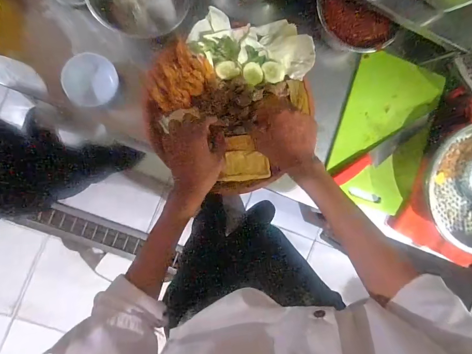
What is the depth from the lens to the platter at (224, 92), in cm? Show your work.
Opposite edges: (218, 9), (218, 192)
Real span across the line of sight: about 34.4 cm
Apparent span = 192 - 9 = 183 px
Focal length: about 300 px
Depth = focal length * real span / apparent span = 300 * 34.4 / 183 = 56.4 cm
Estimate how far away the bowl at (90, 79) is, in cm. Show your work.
Opposite edges: (60, 79), (119, 80)
Real span across the line of sight: about 10.8 cm
Apparent span = sqrt((119 - 60)^2 + (80 - 79)^2) = 59 px
Depth = focal length * real span / apparent span = 300 * 10.8 / 59 = 54.9 cm
